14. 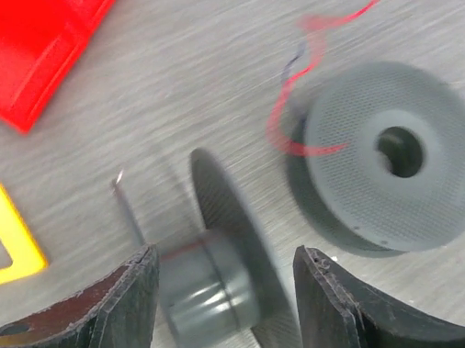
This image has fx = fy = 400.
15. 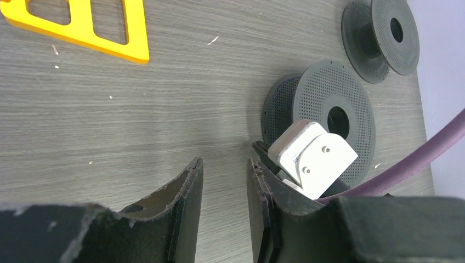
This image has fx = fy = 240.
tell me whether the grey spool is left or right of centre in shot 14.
right
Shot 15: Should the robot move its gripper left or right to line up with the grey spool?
right
